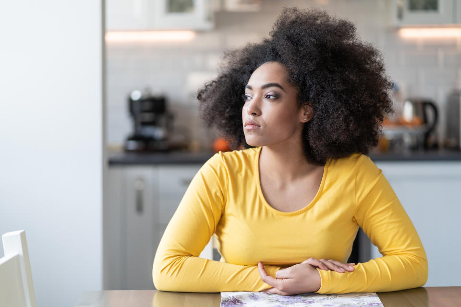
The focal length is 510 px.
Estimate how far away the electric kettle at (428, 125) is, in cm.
328.1
